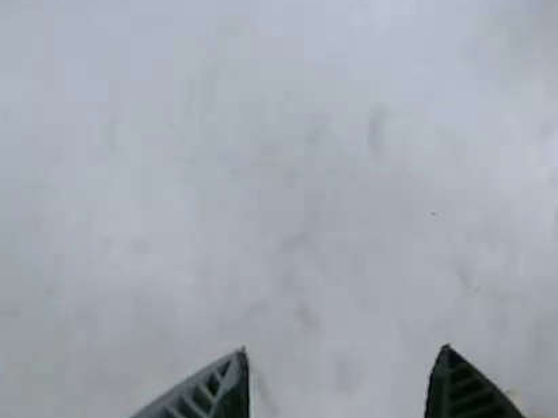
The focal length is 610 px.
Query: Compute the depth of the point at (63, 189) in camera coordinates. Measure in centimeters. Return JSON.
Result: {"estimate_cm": 21.6}
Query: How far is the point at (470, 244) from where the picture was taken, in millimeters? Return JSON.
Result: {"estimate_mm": 186}
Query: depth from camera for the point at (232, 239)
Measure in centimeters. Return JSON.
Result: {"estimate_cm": 19.9}
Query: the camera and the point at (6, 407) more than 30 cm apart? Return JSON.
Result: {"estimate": false}
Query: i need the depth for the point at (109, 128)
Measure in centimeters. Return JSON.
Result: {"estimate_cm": 22.3}
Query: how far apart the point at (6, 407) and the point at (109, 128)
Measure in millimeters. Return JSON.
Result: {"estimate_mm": 100}
